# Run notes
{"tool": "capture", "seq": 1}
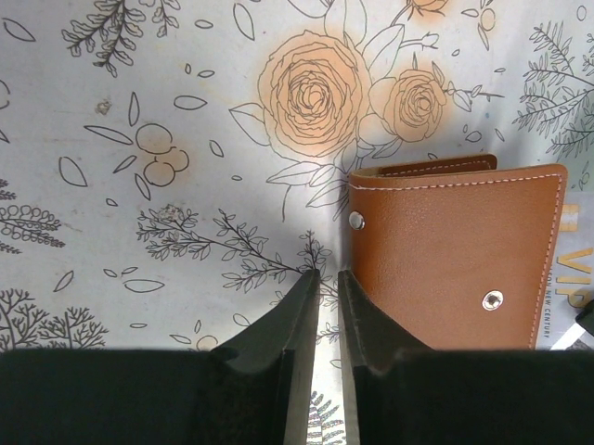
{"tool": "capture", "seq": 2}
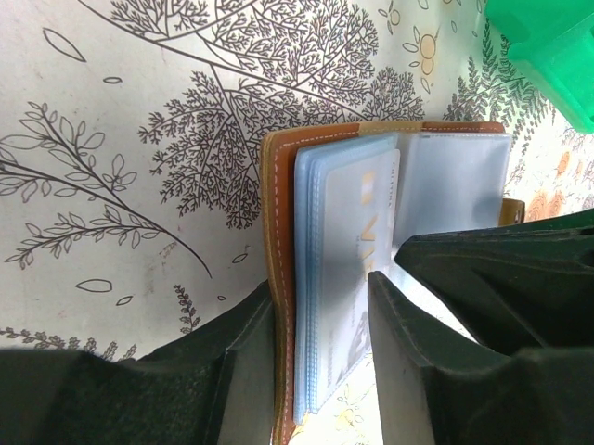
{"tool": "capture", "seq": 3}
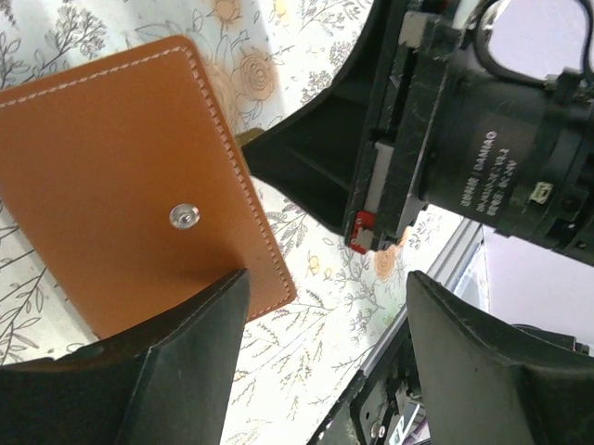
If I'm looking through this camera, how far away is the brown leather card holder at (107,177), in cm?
13.2

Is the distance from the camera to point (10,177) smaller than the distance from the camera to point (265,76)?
yes

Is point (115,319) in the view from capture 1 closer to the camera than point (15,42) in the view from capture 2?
no

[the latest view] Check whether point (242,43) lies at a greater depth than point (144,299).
yes

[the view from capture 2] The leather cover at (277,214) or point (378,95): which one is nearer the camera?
leather cover at (277,214)

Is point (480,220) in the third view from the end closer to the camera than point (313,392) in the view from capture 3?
yes

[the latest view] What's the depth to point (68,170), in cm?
13.0

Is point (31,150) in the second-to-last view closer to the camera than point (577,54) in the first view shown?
yes

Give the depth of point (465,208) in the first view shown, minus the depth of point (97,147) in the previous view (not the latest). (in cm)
2.8

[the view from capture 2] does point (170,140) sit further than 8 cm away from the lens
yes

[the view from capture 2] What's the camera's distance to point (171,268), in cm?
12.3

